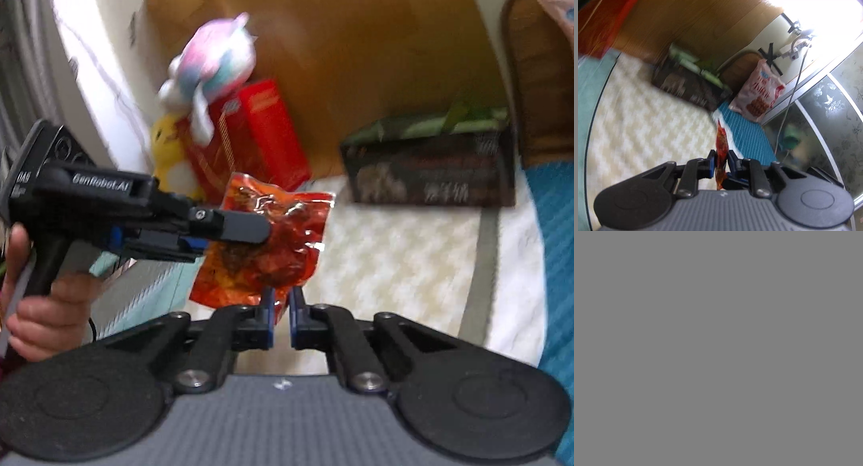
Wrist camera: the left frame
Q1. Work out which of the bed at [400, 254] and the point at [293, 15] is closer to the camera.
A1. the bed at [400, 254]

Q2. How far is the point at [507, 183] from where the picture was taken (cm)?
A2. 22.1 centimetres

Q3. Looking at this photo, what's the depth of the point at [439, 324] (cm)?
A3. 16.1 centimetres

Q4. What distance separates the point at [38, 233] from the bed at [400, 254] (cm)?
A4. 26.9 centimetres

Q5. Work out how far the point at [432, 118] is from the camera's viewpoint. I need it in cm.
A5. 34.4 centimetres

